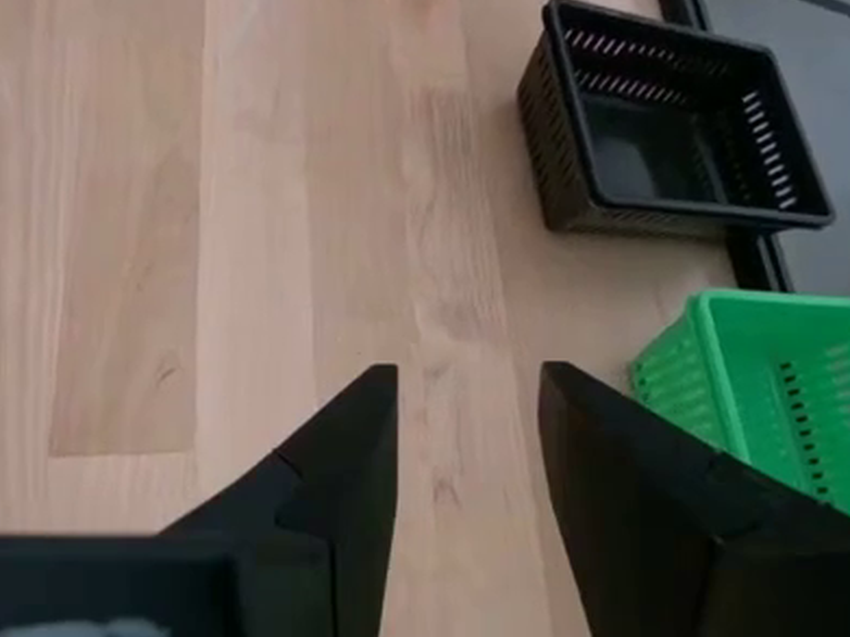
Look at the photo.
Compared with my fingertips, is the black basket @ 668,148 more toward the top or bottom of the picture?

top

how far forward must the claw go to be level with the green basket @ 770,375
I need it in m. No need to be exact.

0.22 m

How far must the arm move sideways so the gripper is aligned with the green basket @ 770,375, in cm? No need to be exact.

18 cm right

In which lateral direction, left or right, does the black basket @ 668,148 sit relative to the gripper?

right

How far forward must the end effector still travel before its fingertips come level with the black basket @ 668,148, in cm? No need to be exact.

31 cm

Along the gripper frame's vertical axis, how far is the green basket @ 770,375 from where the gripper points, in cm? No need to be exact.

12 cm down

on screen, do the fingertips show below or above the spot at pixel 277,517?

above

